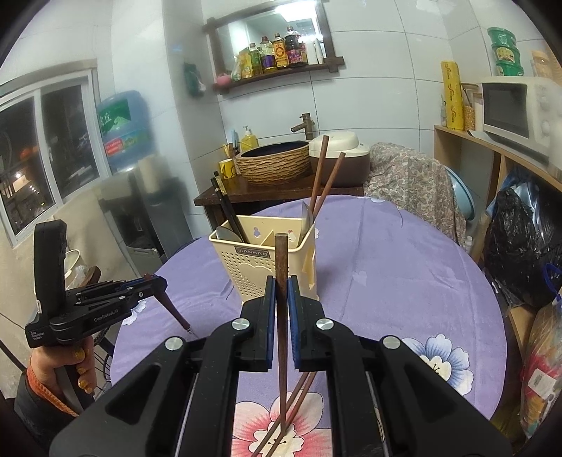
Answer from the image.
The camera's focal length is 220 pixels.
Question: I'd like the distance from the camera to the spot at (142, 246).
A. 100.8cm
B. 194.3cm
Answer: A.

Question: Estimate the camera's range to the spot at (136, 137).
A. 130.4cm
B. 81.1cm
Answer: B.

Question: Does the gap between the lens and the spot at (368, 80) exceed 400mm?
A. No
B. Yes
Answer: B.

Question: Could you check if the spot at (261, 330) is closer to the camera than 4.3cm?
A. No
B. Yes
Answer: A.

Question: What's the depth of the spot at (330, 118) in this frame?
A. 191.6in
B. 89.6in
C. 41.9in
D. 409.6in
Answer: C.

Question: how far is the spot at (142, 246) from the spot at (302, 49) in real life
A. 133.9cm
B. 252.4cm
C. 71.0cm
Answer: A.

